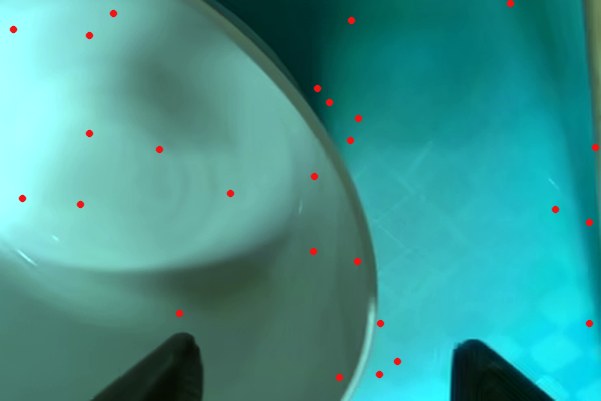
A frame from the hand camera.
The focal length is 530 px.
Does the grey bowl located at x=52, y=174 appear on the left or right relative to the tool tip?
left
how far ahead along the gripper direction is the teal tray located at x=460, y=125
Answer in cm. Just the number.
4.5
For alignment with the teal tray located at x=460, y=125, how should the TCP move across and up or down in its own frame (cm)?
3.1 to the right, 2.8 up
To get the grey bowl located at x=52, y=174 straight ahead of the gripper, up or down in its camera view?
up
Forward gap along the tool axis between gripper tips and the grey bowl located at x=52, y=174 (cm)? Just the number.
4.5
